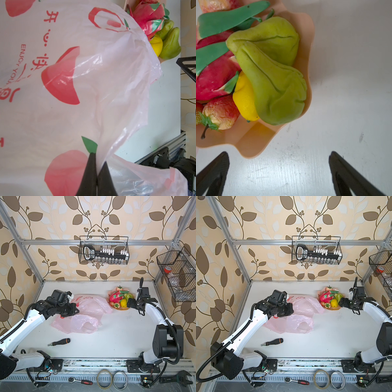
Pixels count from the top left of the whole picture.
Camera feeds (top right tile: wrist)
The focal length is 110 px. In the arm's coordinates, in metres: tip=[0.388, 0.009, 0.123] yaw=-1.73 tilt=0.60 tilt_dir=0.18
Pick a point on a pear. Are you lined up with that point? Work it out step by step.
Pear: at (275, 85)
Going straight down, the gripper lands at: (291, 130)
Offset right in the image ~ -0.003 m
Offset up in the image ~ 0.060 m
Image right, in the arm's axes = (cos(yaw), sin(yaw)) = (cos(-1.73), sin(-1.73)) = (-0.159, -0.987)
Image up, in the arm's axes = (-sin(yaw), cos(yaw)) = (0.987, -0.159)
Move = offset right * image right + offset up * image up = -0.003 * (-0.159, -0.987) + 0.060 * (0.987, -0.159) = (0.060, -0.007) m
Target = tip + move = (0.388, 0.009) + (0.060, -0.007) = (0.448, 0.002) m
Length of the move = sqrt(0.060**2 + (-0.007)**2) = 0.060 m
Lined up (within 0.02 m)? 0.060 >= 0.02, so no
